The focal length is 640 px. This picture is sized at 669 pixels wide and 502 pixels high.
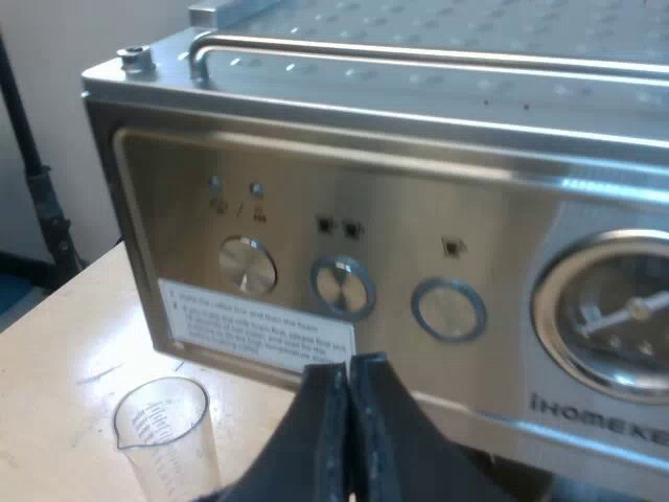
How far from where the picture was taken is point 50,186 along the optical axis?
1.03 meters

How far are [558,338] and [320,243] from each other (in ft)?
0.21

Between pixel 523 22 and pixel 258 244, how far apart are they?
0.12 metres

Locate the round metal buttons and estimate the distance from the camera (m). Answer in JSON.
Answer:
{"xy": [342, 286], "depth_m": 0.176}

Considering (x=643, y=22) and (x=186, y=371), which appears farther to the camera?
(x=186, y=371)

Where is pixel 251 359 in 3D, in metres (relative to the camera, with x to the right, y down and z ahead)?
(-0.030, 0.031, 0.208)

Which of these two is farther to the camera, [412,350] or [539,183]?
[412,350]

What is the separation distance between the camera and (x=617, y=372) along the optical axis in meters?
0.16

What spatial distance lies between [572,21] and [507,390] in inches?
4.84

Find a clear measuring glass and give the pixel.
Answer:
(167, 429)

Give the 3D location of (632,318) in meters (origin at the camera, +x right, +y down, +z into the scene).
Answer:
(0.067, 0.013, 0.150)

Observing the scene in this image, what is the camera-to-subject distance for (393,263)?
16.5 cm

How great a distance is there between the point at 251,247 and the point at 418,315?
0.05 meters

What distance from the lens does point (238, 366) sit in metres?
0.21

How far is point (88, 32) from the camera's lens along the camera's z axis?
108.0 cm

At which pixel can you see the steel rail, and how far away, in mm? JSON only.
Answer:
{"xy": [418, 52], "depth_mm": 153}

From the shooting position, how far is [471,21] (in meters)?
0.22

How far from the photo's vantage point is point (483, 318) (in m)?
0.16

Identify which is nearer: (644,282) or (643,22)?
(644,282)

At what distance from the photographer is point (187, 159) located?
176mm
